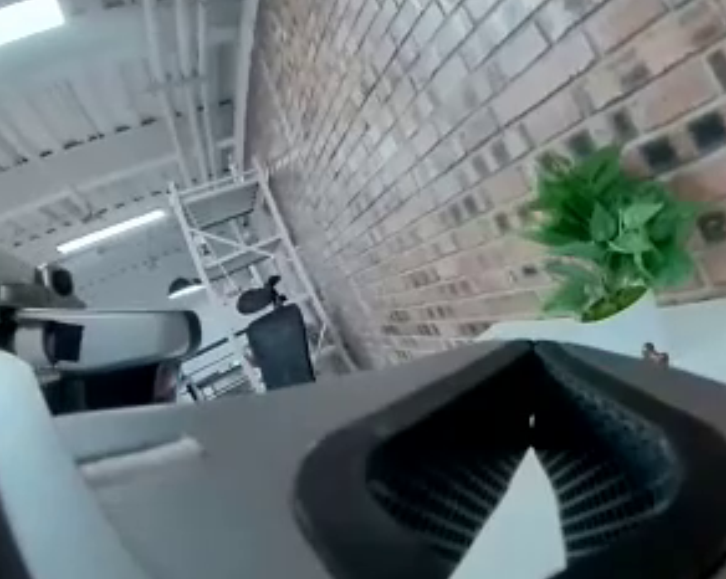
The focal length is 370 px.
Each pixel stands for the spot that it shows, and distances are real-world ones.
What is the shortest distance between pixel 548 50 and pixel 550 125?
0.393 feet

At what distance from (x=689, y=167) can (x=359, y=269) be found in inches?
57.12

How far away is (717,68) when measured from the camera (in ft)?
0.75

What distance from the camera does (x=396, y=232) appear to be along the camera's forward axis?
1191mm

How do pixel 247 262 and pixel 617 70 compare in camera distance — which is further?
pixel 247 262

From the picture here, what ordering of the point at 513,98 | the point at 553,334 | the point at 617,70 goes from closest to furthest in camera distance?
the point at 617,70 → the point at 513,98 → the point at 553,334

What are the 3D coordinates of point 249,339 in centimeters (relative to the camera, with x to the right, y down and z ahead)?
(-64.2, 29.0, 237.7)

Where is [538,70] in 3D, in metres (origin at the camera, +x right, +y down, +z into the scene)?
(0.244, -0.324, 0.456)

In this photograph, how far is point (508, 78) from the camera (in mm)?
517

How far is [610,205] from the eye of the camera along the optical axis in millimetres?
364

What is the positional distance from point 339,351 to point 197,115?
6.725 ft

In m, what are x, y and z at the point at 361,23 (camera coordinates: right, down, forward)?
(-0.056, -0.658, 0.845)

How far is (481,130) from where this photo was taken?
0.64 m

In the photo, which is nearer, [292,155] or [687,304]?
[687,304]

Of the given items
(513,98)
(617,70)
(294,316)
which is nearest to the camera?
(617,70)

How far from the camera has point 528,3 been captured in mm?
407

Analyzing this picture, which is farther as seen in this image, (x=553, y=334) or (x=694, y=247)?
(x=553, y=334)

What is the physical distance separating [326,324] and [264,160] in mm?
1171

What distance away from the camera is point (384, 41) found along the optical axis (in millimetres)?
790

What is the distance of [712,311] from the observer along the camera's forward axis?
0.37 metres

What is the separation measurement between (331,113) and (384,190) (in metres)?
0.36

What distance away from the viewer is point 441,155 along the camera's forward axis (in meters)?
0.79

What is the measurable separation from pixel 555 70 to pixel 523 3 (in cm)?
12.2
